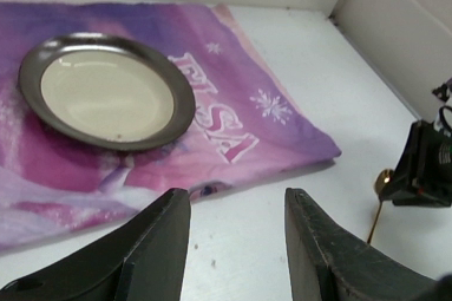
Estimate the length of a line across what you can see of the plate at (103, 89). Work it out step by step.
True span ~ 21.9 cm
Edges: (21, 69), (194, 112)
Span in the image = sqrt((194 - 21)**2 + (112 - 69)**2) = 178 px
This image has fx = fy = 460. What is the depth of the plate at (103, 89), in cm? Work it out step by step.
Distance from the camera = focal length * true span / span in the image = 460 * 21.9 / 178 = 56.6 cm
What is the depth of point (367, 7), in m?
1.051
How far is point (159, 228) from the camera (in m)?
0.106
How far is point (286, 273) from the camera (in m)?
0.544
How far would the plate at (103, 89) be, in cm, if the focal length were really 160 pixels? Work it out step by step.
Distance from the camera = focal length * true span / span in the image = 160 * 21.9 / 178 = 19.7 cm
